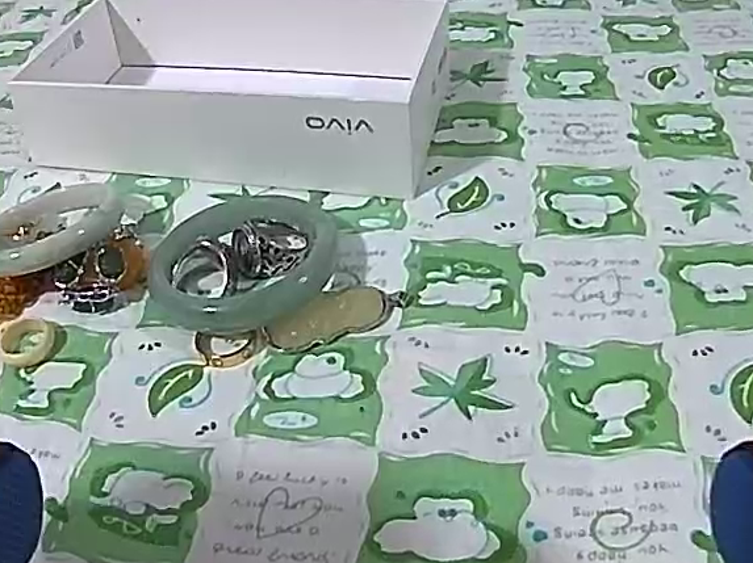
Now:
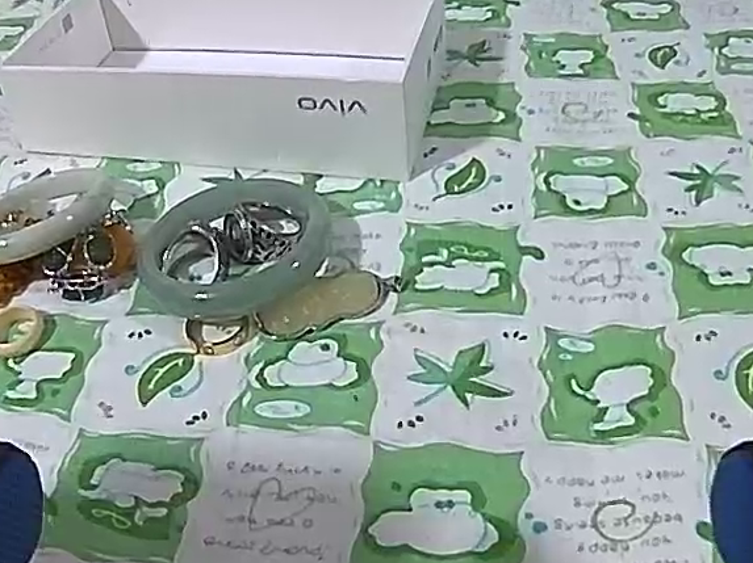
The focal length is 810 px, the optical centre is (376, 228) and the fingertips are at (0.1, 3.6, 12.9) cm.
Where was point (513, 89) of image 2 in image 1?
[515, 110]
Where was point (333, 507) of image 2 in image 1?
[338, 515]
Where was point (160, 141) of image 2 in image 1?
[169, 157]
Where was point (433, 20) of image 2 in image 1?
[437, 41]
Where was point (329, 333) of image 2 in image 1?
[335, 347]
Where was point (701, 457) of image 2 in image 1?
[697, 468]
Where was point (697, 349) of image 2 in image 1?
[693, 364]
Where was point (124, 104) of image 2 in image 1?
[133, 120]
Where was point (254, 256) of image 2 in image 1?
[262, 271]
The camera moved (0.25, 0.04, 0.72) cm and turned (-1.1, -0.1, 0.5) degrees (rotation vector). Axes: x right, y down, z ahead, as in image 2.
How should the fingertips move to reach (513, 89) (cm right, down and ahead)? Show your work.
Same point in image 1: (515, 110)
Lens distortion: small
Without the rotation = (515, 110) rotated by (1.1, 0.1, -0.5) degrees = (516, 93)
Disparity in y = 93 - 89 = 4 px, too small to triangulate
Depth by eye ≈ 35.8 cm
Right of the camera ≈ 6.2 cm
Down from the camera ≈ -6.3 cm
Offset = (right, down, depth) - fingertips = (6.2, -6.3, 35.8) - (0.1, 3.6, 12.9) = (6.1, -9.9, 22.9) cm
Between the fingers? no
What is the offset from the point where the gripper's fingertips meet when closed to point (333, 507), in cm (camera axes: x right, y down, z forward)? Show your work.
Same point in image 1: (338, 515)
Lens distortion: small
Without the rotation = (338, 515) rotated by (1.1, 0.1, -0.5) degrees = (342, 498)
Disparity in x = 342 - 333 = 9 px, too small to triangulate
Depth by eye ≈ 21.2 cm
Right of the camera ≈ -1.2 cm
Down from the camera ≈ 7.6 cm
Offset = (right, down, depth) - fingertips = (-1.2, 7.6, 21.2) - (0.1, 3.6, 12.9) = (-1.3, 4.0, 8.3) cm
Between the fingers? no
